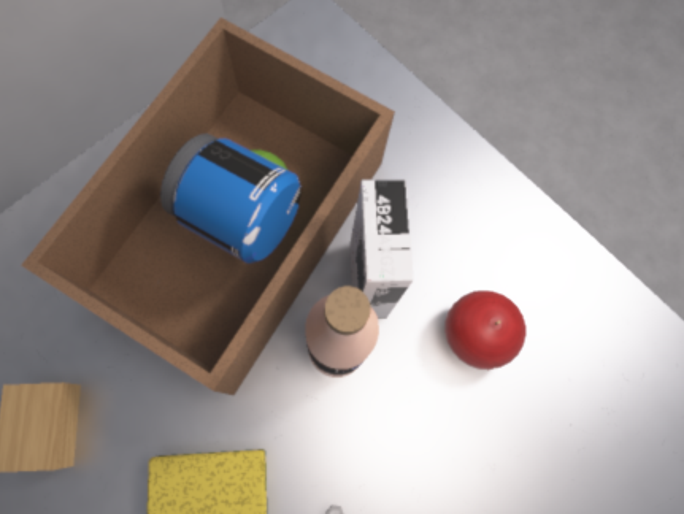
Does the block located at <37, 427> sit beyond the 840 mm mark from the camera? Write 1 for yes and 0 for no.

0

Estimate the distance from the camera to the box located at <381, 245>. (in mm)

441

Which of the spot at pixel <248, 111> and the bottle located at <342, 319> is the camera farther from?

spot at pixel <248, 111>

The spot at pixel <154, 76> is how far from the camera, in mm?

1074

